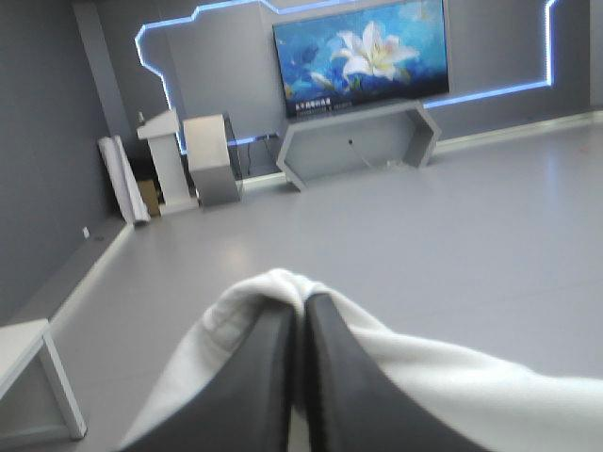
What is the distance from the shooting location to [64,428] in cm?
214.8

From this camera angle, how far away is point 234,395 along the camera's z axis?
0.239ft

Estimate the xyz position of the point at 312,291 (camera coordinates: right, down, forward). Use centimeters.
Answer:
(0.4, 2.2, 11.6)

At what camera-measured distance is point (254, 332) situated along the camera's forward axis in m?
0.094

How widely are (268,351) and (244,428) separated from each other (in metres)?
0.023

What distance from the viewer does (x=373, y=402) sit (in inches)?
2.79

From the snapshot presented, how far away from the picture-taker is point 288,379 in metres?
0.093

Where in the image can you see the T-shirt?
(424, 377)

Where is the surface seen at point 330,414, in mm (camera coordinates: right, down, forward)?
(5, 31, 68)

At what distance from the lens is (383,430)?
63mm

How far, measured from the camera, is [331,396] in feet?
0.238

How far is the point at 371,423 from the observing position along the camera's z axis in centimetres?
6.5
